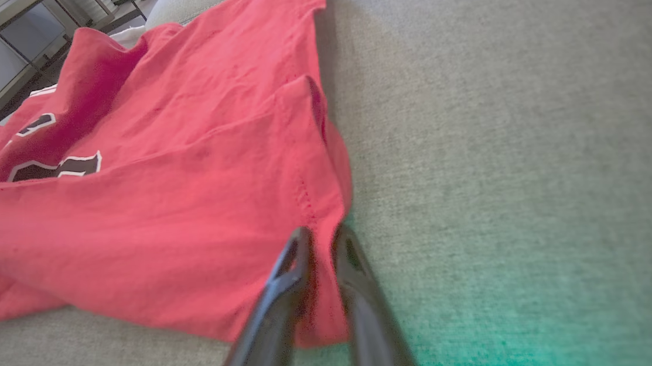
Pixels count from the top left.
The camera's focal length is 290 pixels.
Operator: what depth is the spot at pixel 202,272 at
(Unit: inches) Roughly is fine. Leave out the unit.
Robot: 4
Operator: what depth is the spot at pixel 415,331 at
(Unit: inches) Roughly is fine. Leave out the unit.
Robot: 3
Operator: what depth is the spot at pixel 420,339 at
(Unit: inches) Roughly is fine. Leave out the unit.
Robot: 3
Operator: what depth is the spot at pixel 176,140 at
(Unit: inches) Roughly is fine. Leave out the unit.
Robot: 6
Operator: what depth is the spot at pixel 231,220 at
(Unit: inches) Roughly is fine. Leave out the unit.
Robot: 4
